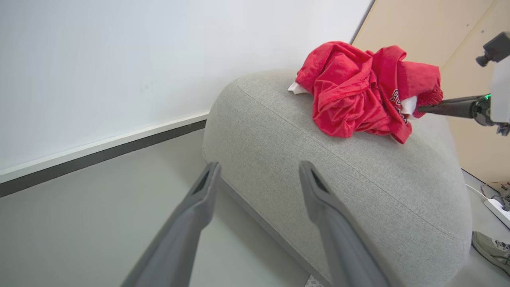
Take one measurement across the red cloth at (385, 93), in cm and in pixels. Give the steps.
Real size ≈ 23.1 cm
Opposite edges: (299, 84), (441, 99)
Apparent size = sqrt((441 - 299)^2 + (99 - 84)^2) = 143 px
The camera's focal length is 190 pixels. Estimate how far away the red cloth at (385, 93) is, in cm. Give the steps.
Depth = focal length * real size / apparent size = 190 * 23.1 / 143 = 30.7 cm
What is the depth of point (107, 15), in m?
0.35
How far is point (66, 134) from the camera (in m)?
0.42
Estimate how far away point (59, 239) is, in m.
0.37
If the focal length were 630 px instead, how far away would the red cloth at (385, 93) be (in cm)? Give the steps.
Depth = focal length * real size / apparent size = 630 * 23.1 / 143 = 101.8 cm
